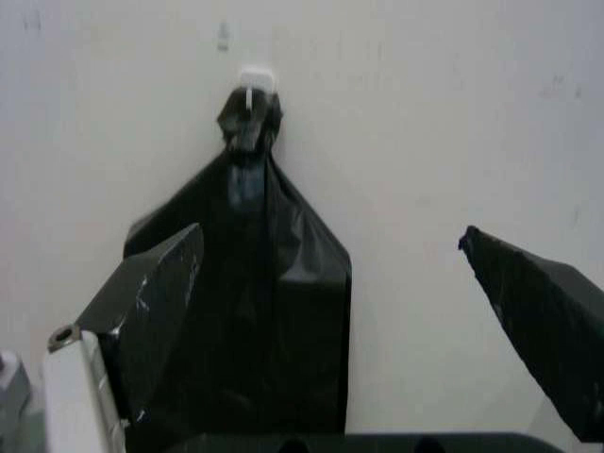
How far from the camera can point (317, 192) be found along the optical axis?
0.429m

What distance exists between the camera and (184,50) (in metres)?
0.426

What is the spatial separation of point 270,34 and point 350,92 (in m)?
0.122

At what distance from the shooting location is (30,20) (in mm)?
434

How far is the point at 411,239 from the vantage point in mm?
416

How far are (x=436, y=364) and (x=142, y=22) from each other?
55.0 cm

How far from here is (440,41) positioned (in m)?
0.388

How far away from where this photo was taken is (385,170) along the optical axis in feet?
1.355

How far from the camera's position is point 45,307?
478 mm

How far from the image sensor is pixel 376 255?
0.429 metres

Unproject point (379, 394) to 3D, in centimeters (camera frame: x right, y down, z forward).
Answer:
(12.3, 18.9, 46.4)

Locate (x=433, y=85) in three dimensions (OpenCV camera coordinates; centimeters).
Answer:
(17.3, -13.6, 39.4)

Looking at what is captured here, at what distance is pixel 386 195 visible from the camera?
0.416 meters

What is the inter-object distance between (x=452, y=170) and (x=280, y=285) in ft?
0.818

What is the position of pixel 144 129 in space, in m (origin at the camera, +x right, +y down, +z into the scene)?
(-0.222, -0.105, 0.443)

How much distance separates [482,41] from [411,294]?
26.0 centimetres

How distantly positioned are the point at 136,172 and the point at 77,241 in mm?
126

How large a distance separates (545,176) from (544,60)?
10.7cm
